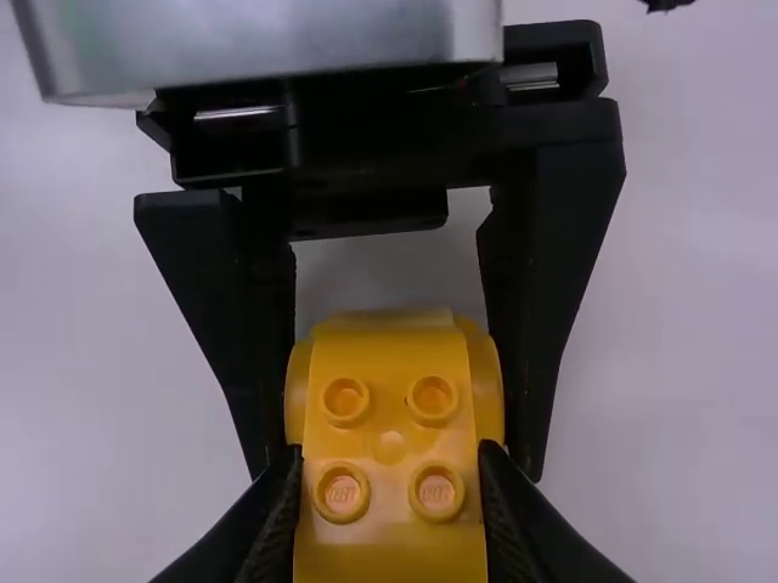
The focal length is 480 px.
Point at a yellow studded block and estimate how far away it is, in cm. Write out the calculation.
Pixel: (389, 445)
Endpoints: (302, 446), (477, 446)
Span in pixels = 477 - 302 = 175 px
Actual span ~ 3.2 cm
Depth = focal length * actual span / span in pixels = 480 * 3.2 / 175 = 8.8 cm
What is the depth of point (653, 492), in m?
0.126
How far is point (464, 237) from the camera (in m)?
0.171
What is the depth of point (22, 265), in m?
0.180
